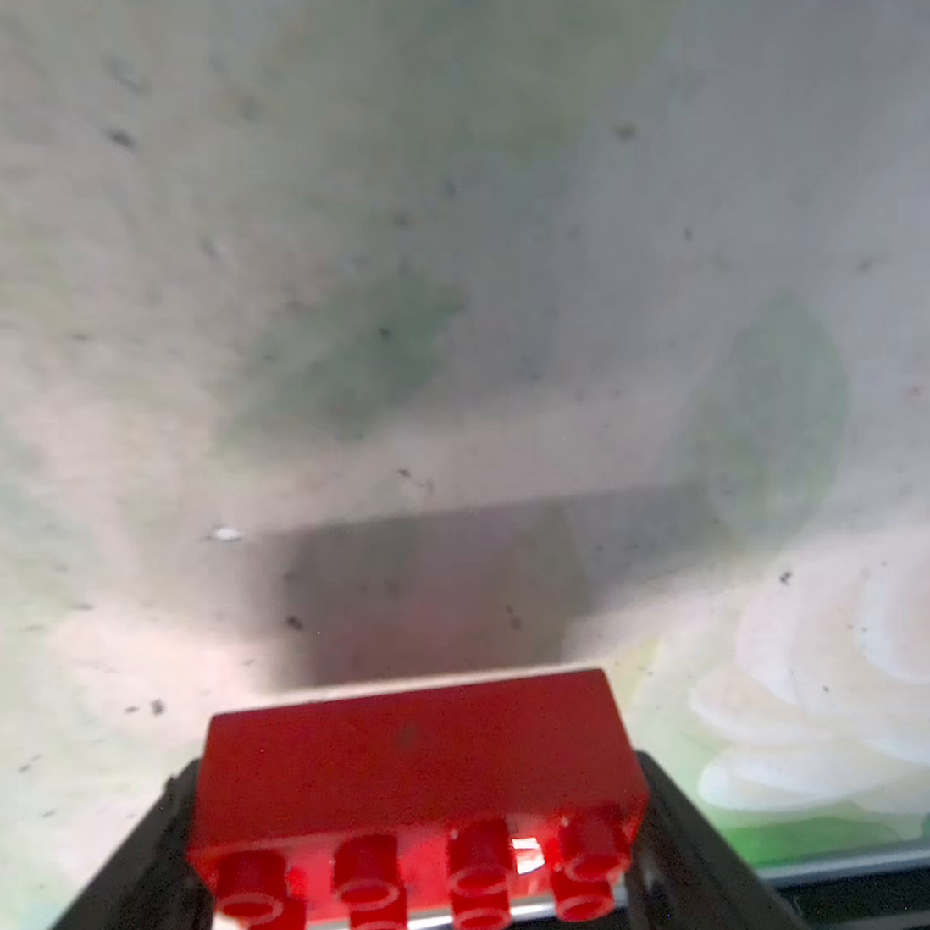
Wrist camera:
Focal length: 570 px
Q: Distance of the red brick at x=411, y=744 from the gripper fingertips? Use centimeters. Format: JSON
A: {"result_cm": 1.9}
